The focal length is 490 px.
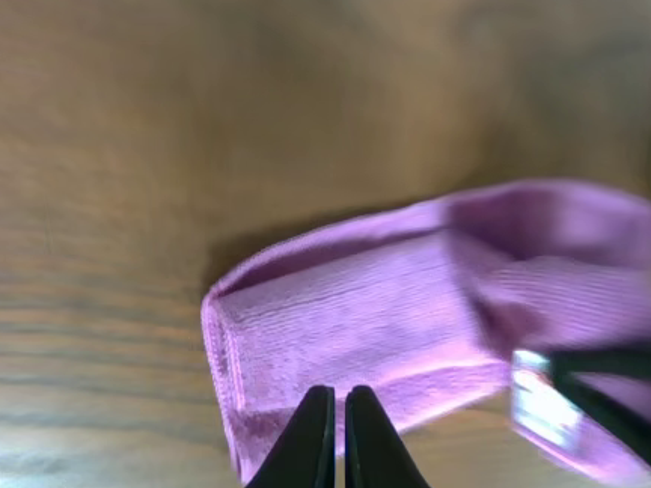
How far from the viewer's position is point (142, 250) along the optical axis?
0.230m

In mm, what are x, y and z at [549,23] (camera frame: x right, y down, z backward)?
(159, -157, -339)

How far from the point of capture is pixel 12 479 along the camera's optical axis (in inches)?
8.12

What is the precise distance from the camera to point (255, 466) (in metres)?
0.236

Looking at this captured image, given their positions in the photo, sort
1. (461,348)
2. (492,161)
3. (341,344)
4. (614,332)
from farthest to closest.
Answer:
(492,161) > (461,348) > (341,344) > (614,332)

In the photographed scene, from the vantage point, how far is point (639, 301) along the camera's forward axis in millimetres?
168

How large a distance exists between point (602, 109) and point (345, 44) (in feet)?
0.680

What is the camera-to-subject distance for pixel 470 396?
0.273m

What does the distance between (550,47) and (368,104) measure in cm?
15.7

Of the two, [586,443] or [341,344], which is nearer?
[586,443]

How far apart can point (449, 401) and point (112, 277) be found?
0.608 feet

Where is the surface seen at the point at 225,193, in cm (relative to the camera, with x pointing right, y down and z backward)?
(-5.0, -2.5, -24.7)

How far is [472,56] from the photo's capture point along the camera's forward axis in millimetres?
311

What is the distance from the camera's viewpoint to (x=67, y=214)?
0.720 feet

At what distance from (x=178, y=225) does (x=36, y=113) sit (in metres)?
0.078

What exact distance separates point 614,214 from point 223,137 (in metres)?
0.180

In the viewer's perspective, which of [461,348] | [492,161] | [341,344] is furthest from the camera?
[492,161]

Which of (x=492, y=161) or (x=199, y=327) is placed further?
(x=492, y=161)

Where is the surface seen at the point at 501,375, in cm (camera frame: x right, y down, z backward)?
(10.1, 7.6, -27.9)

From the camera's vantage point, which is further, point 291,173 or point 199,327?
point 291,173

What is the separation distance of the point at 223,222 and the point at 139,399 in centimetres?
9.1

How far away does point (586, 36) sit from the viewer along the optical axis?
0.352 m

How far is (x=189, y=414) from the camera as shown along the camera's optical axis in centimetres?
23.4
